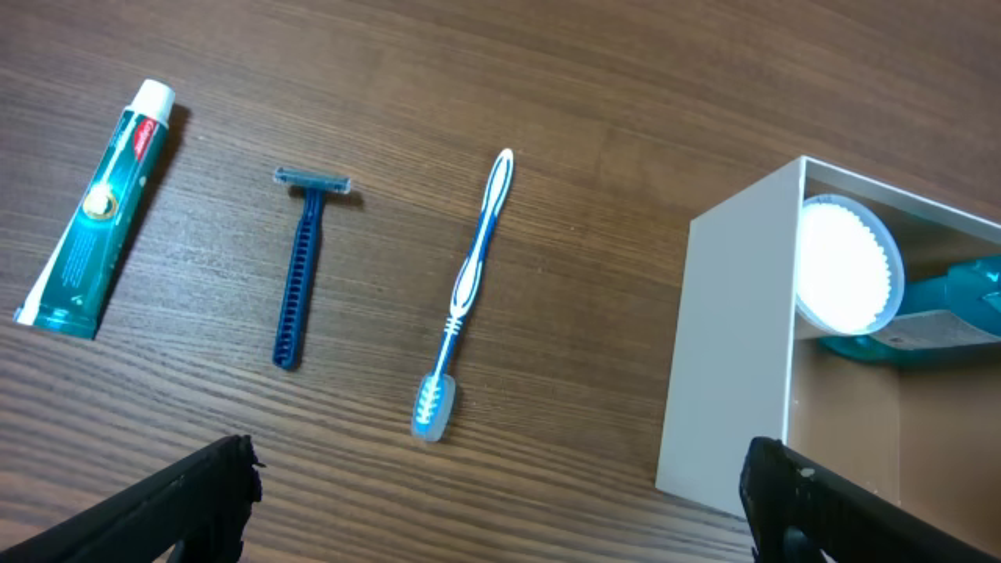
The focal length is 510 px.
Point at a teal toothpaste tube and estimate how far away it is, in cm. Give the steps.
Pixel: (64, 304)
Endpoints: (51, 330), (173, 102)
Apparent size = √((173 − 51)² + (330 − 102)²) = 259 px
Real size ≈ 13.8 cm
Depth = focal length × real size ÷ apparent size = 510 × 13.8 ÷ 259 = 27.2 cm
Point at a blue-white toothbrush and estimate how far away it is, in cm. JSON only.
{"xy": [435, 393], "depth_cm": 27.5}
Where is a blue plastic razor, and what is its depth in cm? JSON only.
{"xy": [318, 185], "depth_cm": 29.2}
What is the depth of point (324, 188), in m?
0.293
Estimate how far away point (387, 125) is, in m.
0.327
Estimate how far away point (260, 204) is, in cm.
29.8
